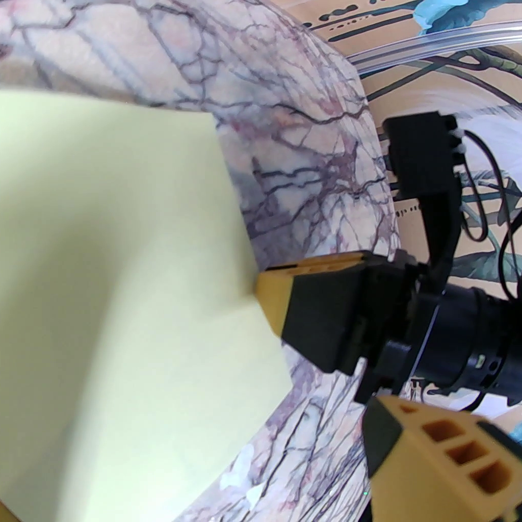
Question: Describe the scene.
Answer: A large, pale yellow, paper-like sheet fills the left side of the view, over a marble-patterned surface. A black robotic arm or gripper with yellow-orange tips reaches in from the right, one tip at the sheet's edge. Behind it is a backdrop printed with plants and dark markings.

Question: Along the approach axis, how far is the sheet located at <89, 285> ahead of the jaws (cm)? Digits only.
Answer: 4.8

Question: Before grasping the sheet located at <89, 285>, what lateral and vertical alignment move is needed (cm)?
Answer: 4.9 to the left, then 1.3 up

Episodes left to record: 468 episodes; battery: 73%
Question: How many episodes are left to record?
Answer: There are 468 episodes left to record.

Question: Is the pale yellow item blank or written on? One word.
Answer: Blank

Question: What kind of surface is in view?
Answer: A veined, marble-patterned surface

